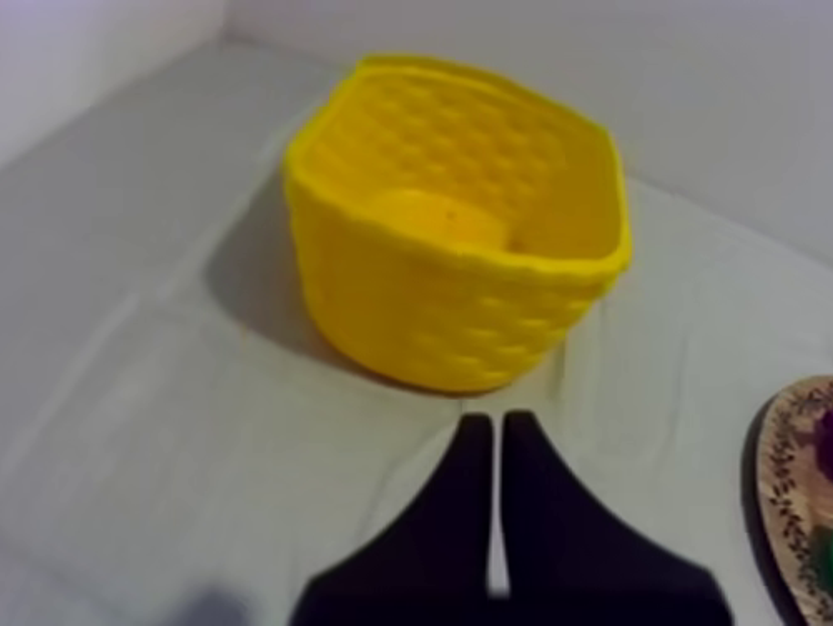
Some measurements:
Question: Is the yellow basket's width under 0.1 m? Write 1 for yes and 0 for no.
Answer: 0

